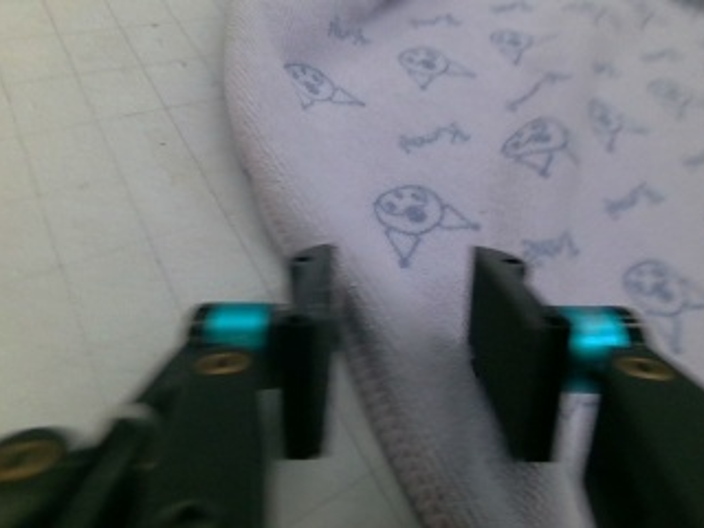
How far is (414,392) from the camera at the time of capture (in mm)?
88

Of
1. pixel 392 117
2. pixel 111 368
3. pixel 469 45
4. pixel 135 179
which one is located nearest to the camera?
pixel 111 368

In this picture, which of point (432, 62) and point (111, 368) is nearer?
point (111, 368)

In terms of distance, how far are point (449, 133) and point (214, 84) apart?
79mm

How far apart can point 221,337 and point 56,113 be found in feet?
0.346

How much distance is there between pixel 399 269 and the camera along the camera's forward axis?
0.108 meters

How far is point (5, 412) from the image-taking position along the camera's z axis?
8.9 cm

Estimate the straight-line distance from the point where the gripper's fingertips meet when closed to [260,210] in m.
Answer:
0.040

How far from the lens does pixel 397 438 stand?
83 millimetres

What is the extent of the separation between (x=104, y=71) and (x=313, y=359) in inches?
5.24

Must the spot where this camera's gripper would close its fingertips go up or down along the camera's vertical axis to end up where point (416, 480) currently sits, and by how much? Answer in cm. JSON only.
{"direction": "down", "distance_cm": 2.9}

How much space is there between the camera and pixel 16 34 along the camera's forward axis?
0.155 metres

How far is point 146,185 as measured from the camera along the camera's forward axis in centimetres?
12.8

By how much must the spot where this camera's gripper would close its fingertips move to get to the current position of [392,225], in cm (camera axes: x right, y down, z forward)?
(-0.1, -1.7, 0.6)

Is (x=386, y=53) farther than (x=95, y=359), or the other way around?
(x=386, y=53)

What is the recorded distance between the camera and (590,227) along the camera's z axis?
0.442ft

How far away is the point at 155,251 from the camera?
116mm

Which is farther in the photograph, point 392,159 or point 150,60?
point 150,60

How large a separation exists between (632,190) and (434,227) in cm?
7.9

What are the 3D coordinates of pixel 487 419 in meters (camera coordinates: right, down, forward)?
(0.025, 0.029, 0.089)

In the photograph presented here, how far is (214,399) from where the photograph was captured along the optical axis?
2.38 inches

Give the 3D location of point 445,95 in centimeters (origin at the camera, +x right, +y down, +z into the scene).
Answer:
(3.3, -5.9, 16.6)

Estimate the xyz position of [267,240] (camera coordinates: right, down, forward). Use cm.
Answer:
(-2.0, -0.5, 11.4)

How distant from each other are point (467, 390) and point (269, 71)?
0.365 ft

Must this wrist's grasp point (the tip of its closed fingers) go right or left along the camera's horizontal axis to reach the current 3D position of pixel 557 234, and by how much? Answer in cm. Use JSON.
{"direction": "right", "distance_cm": 4.5}

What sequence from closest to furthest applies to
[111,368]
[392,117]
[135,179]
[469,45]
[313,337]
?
1. [313,337]
2. [111,368]
3. [135,179]
4. [392,117]
5. [469,45]

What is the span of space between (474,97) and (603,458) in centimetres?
13.3
